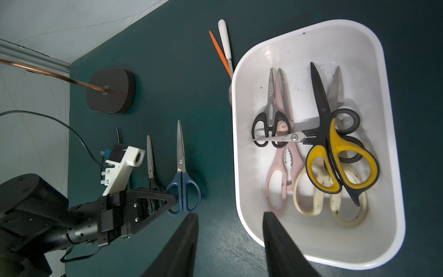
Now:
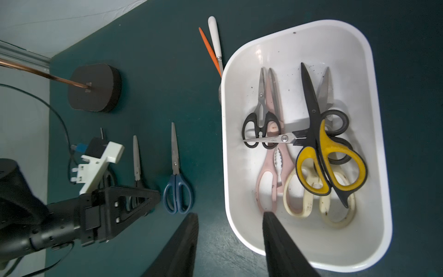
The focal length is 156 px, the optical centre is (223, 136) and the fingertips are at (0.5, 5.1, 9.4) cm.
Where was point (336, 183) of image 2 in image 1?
[347, 181]
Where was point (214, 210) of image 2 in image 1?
[225, 208]
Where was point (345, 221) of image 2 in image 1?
[356, 220]
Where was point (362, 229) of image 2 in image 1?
[374, 228]
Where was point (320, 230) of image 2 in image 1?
[330, 228]
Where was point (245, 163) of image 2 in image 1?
[254, 161]
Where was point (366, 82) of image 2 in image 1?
[377, 80]
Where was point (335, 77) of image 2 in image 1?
[345, 76]
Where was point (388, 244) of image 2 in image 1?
[401, 243]
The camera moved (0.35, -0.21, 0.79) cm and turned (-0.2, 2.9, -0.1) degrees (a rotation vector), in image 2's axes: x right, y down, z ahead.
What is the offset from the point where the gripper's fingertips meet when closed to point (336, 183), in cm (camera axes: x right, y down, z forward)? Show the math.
Same point in image 1: (347, 181)
Lens distortion: small
Without the rotation = (347, 181) rotated by (0.2, -2.9, 0.1) degrees = (334, 179)
Disparity in y = 179 - 183 = -4 px, too small to triangulate
Estimated depth ≈ 18.0 cm
Right of the camera ≈ 13.1 cm
Down from the camera ≈ 5.1 cm
Offset = (right, down, depth) - fingertips = (13.1, 5.1, 18.0) - (0.5, 5.1, 9.4) = (12.6, 0.0, 8.6) cm
Would the fingertips close on that exact spot? no
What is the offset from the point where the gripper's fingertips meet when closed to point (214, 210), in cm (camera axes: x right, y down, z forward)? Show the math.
Same point in image 1: (225, 208)
Lens distortion: small
Without the rotation = (225, 208) rotated by (0.2, -2.9, 0.1) degrees = (217, 207)
Disparity in x = 217 - 214 = 3 px, too small to triangulate
Estimated depth ≈ 28.1 cm
Right of the camera ≈ -1.6 cm
Down from the camera ≈ 12.6 cm
Offset = (right, down, depth) - fingertips = (-1.6, 12.6, 28.1) - (0.5, 5.1, 9.4) = (-2.1, 7.5, 18.7) cm
Would the fingertips close on that exact spot? no
